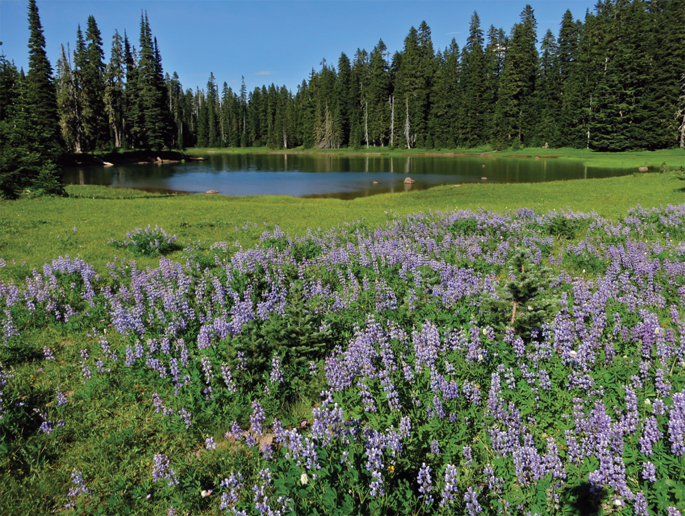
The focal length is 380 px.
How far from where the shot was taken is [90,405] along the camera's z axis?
15.5 ft

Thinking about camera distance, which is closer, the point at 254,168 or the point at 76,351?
the point at 76,351

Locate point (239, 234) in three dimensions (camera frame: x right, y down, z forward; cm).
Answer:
(-391, -91, 1457)

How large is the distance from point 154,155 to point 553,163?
71631 millimetres

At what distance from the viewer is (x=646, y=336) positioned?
480 cm

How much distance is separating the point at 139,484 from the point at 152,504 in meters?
0.38

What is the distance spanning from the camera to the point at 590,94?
70750mm

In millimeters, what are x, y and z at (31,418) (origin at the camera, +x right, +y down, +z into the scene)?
(-3545, 1825, 4375)

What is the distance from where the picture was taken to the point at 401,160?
251 ft

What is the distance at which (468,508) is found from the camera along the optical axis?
2891 millimetres

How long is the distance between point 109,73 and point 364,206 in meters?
80.0

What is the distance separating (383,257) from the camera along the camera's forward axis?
354 inches

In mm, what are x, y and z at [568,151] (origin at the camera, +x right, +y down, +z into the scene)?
(39988, -18811, 68062)

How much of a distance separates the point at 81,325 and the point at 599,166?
196 feet

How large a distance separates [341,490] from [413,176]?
158 feet

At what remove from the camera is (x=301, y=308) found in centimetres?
545

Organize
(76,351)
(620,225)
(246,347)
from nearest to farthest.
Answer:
(246,347), (76,351), (620,225)

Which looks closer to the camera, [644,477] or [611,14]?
[644,477]

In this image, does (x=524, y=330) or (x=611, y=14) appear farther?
(x=611, y=14)

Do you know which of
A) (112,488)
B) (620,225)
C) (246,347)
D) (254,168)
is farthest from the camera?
(254,168)

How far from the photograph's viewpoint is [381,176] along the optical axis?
1973 inches

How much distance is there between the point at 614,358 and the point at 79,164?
248ft

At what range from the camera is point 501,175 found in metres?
45.2
